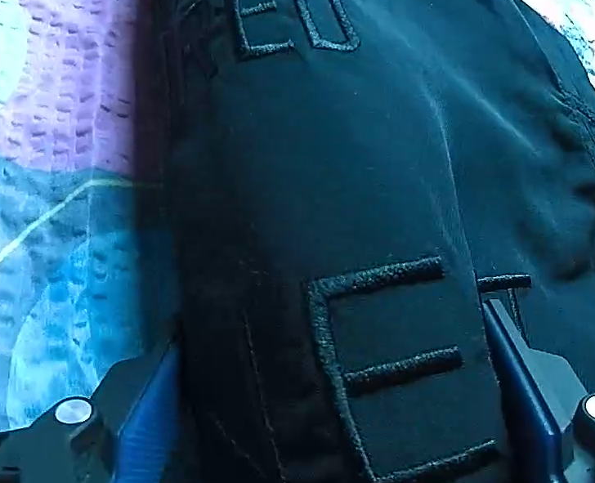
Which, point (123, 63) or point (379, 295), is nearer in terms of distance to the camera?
point (379, 295)

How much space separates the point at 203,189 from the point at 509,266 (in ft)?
0.31

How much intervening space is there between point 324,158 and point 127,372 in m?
0.06

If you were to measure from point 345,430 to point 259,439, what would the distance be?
0.02 meters

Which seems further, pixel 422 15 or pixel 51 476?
pixel 422 15

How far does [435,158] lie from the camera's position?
0.10 metres

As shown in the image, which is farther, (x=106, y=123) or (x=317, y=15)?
(x=106, y=123)

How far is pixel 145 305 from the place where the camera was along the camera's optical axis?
13.4 centimetres

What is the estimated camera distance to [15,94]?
13.7 cm

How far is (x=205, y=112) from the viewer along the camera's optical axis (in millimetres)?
103

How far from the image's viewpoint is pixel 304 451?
77 millimetres

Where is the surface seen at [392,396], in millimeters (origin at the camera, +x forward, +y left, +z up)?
(77, -15, -25)

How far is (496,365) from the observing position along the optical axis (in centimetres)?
8.8

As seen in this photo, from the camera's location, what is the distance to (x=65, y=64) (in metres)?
0.15

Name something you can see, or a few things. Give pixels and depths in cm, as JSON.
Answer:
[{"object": "black garment", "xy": [341, 112], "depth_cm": 9.6}]

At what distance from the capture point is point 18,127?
0.13 metres

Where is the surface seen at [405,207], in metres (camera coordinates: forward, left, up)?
(0.089, -0.019, 0.006)

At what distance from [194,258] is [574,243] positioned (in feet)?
0.42
